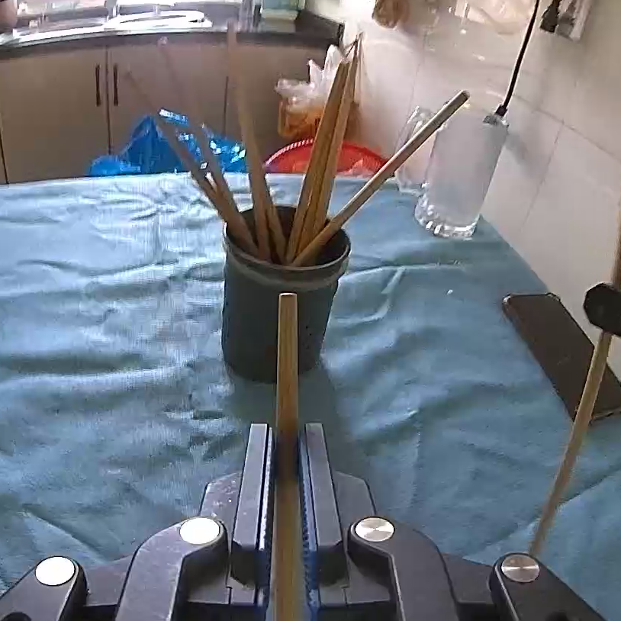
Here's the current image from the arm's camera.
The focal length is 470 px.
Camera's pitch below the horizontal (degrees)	40
